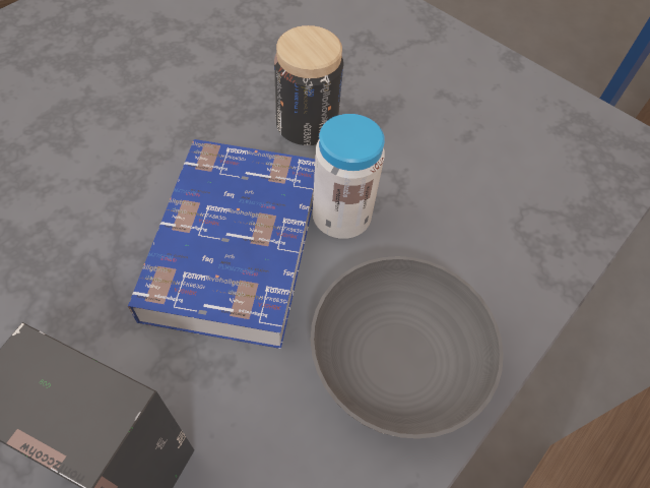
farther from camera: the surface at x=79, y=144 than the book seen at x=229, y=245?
yes
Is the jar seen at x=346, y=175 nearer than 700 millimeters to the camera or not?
yes
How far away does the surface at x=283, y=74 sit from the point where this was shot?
565 millimeters
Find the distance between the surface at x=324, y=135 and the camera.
487 millimeters
